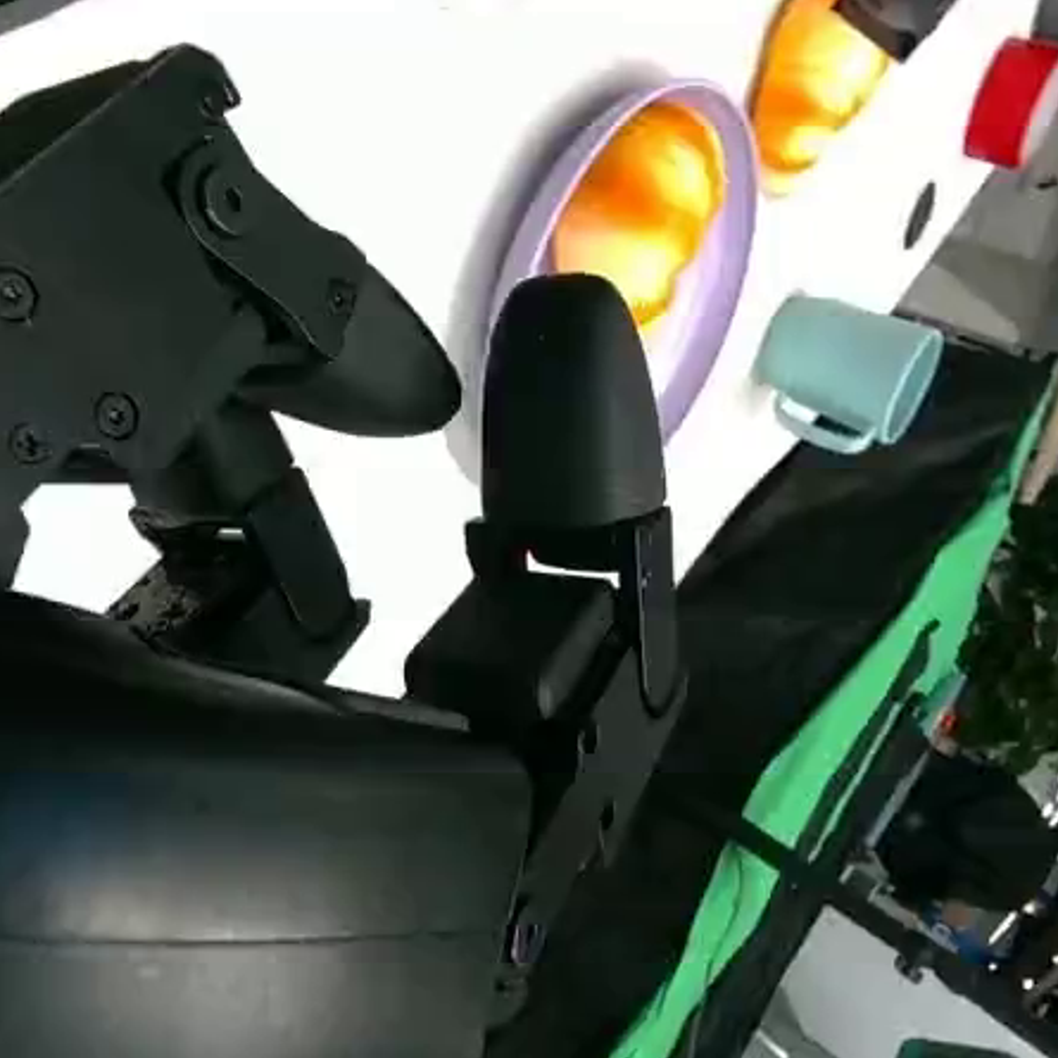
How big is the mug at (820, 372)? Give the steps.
Real span ≈ 11.9 cm
Edges: (758, 356), (924, 400)
Apparent span = √((924 - 758)² + (400 - 356)²) = 172 px
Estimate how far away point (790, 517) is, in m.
1.042
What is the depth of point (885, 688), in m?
1.092
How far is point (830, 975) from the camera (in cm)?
171.0
